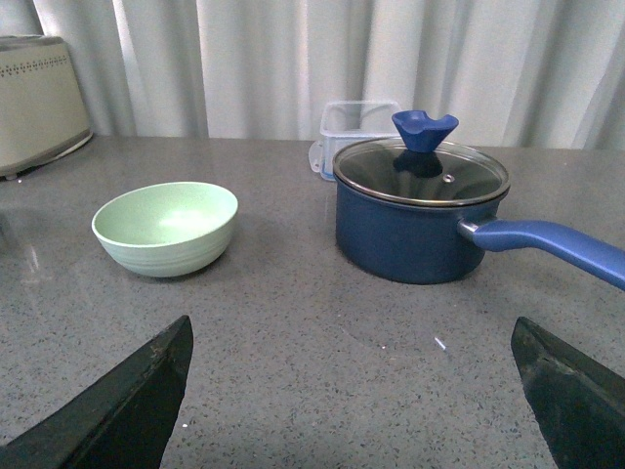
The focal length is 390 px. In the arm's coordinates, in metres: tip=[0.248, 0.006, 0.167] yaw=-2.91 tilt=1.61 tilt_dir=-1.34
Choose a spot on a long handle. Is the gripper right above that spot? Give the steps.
Long handle: at (551, 246)
Where the gripper would land: below the picture
Gap right in the picture ≈ 0.153 m
Gap up in the picture ≈ 0.155 m
Picture right, in the arm's axes = (cos(yaw), sin(yaw)) = (cos(-2.91), sin(-2.91)) = (-0.973, -0.230)
Picture up, in the arm's axes = (-sin(yaw), cos(yaw)) = (0.230, -0.973)
Move = gap right × picture right + gap up × picture up = 0.153 × (-0.973, -0.230) + 0.155 × (0.230, -0.973) = (-0.113, -0.186) m
Target = tip + move = (0.248, 0.006) + (-0.113, -0.186) = (0.135, -0.180) m
Length of the move = √((-0.113)² + (-0.186)²) = 0.218 m
Lined up (within 0.02 m)? 0.218 ≥ 0.02, so no
